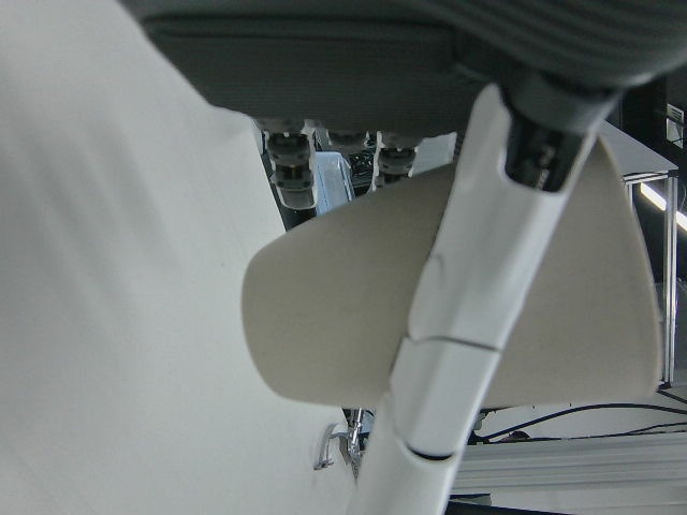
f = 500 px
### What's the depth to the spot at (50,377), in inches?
9.7 inches.

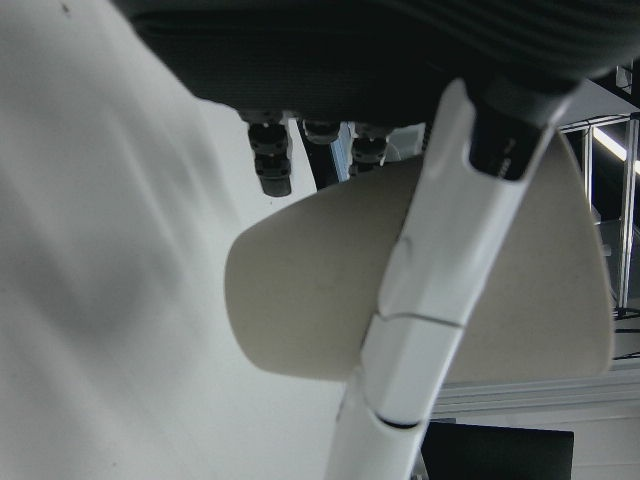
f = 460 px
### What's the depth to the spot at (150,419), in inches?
8.1 inches.

